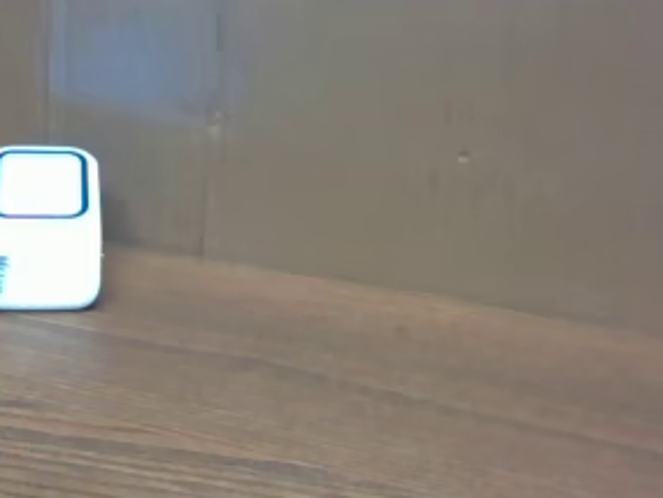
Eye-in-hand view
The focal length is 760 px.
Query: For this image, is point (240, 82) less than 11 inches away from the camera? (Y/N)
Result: N
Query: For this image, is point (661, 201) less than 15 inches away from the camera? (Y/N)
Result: N
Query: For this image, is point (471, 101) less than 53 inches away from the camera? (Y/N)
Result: Y
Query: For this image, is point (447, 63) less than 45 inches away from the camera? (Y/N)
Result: Y
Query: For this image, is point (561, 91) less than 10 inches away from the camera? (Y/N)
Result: N
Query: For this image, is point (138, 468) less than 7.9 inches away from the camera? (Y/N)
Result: N
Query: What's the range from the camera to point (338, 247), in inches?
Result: roughly 25.1 inches
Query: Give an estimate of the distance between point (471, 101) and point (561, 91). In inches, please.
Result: roughly 2.4 inches
